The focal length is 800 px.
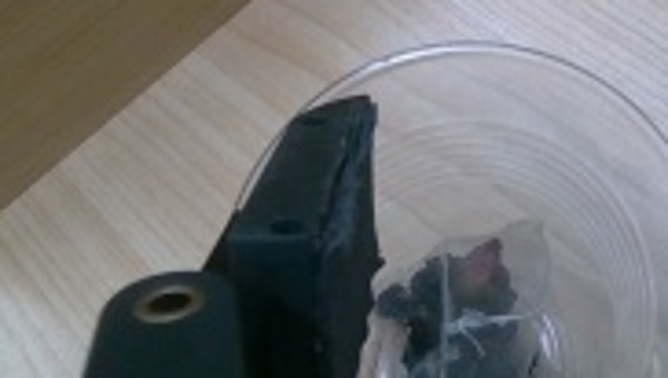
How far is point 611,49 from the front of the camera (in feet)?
0.731

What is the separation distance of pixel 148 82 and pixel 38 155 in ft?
0.114

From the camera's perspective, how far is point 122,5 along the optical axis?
209 millimetres

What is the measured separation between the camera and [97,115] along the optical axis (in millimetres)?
233

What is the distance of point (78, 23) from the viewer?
0.203 metres

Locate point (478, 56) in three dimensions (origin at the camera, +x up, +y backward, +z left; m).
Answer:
(0.038, -0.227, -0.042)

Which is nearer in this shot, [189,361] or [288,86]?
[189,361]

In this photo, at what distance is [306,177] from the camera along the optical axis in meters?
0.085

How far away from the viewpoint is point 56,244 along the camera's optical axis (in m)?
0.226

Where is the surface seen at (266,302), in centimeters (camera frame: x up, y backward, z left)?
(-1.0, -7.6, 0.6)

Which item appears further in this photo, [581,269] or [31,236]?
[31,236]

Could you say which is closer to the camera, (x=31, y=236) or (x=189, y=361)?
(x=189, y=361)

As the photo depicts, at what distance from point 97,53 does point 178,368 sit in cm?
16.6

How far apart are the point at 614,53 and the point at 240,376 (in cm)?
19.0

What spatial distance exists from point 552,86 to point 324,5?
7.3 centimetres

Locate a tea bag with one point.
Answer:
[467, 335]

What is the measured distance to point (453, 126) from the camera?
0.220 m

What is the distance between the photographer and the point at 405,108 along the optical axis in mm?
223
